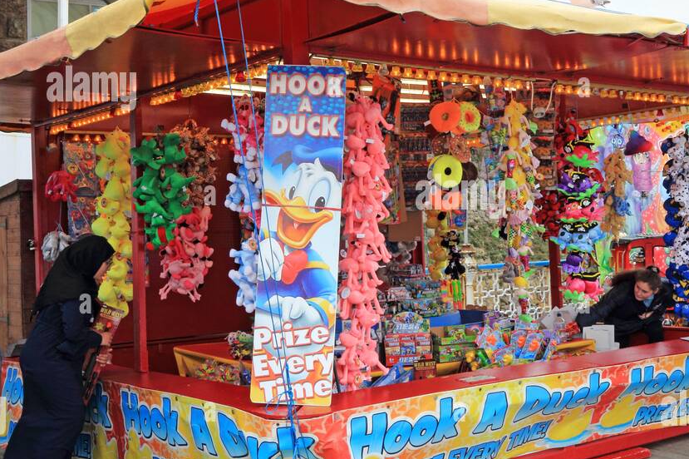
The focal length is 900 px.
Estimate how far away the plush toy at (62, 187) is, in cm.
698.4
